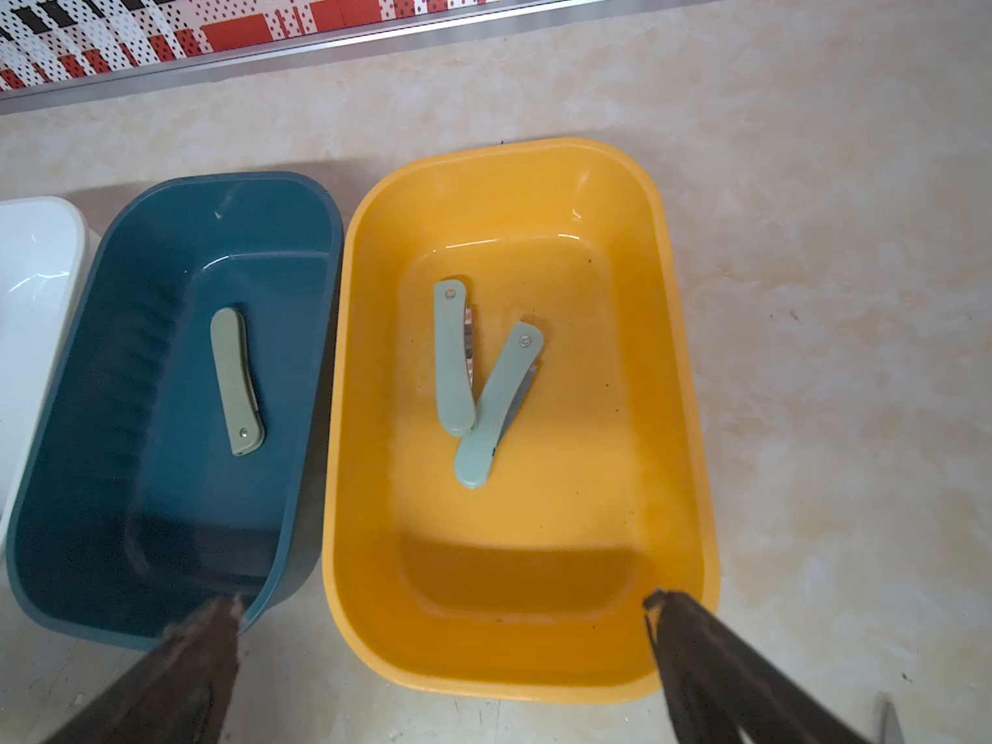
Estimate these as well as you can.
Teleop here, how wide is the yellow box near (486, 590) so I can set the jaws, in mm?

That'd be about 166 mm.

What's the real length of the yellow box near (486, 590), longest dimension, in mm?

It comes to about 246 mm.

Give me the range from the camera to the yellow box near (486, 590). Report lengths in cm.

That's 24.1 cm.

